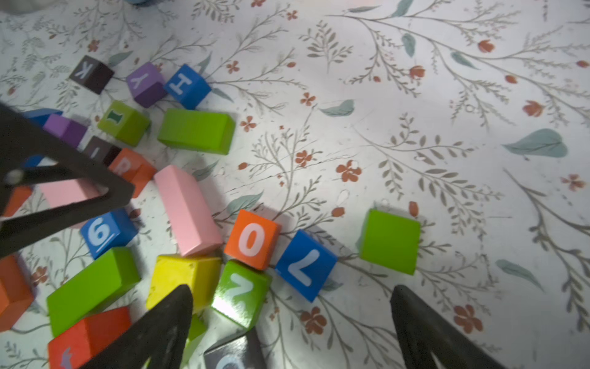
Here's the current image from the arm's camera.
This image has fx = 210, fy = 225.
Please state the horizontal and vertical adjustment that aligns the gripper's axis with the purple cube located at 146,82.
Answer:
Left: 140 millimeters, up: 79 millimeters
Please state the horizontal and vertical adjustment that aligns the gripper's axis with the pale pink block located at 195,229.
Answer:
Left: 62 millimeters, up: 3 millimeters
